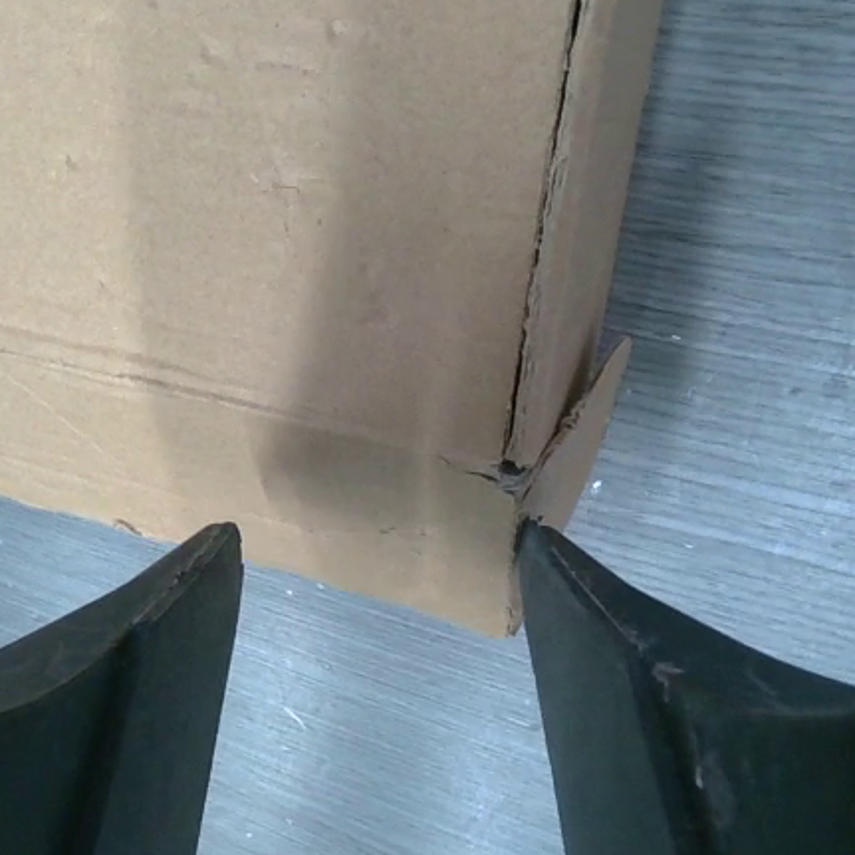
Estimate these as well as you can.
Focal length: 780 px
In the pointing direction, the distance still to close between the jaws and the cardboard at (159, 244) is 36 mm.
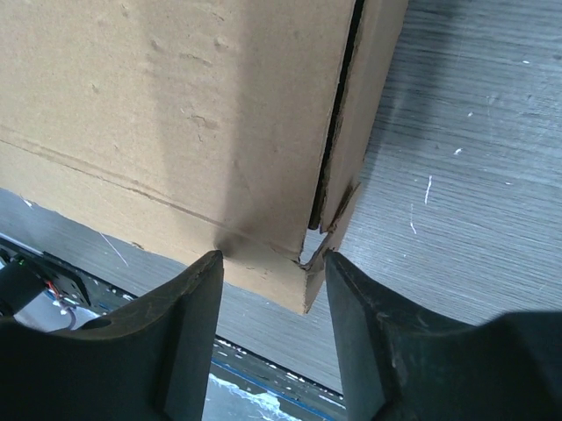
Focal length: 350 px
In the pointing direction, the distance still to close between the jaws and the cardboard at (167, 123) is 22 mm.
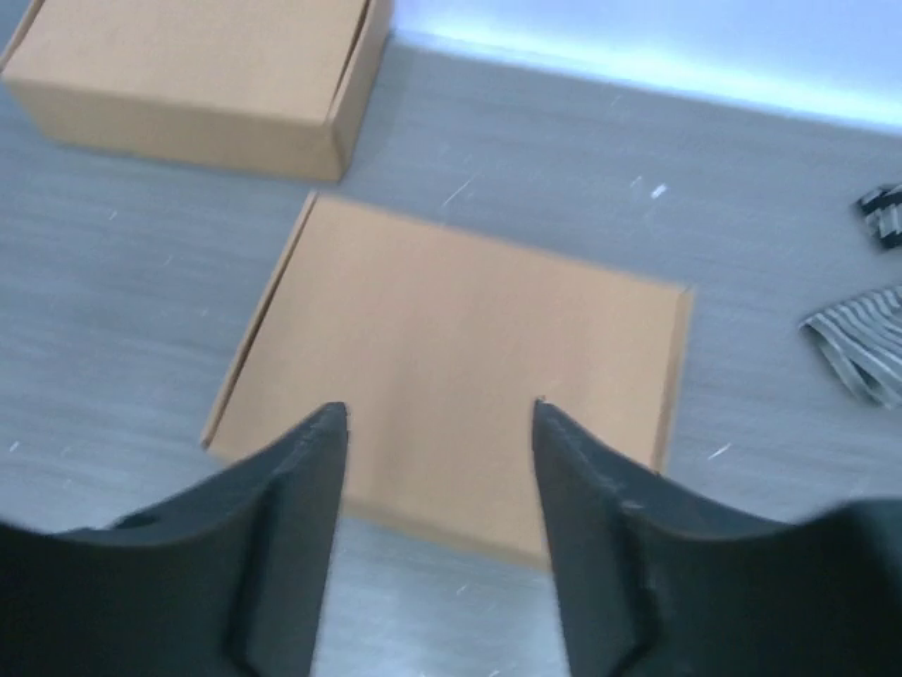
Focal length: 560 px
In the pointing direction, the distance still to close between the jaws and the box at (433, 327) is 145 mm.
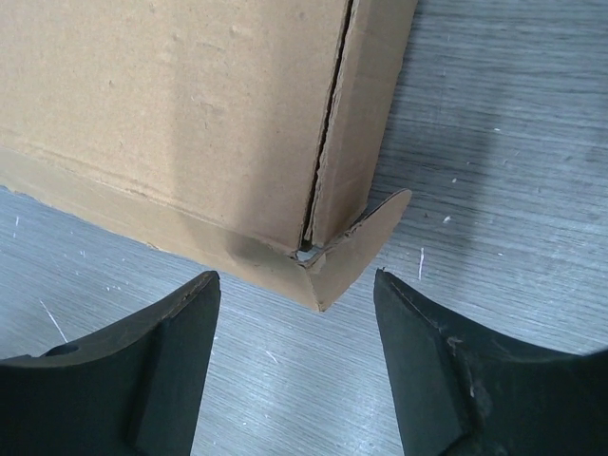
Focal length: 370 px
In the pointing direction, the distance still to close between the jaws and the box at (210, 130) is 19 mm.
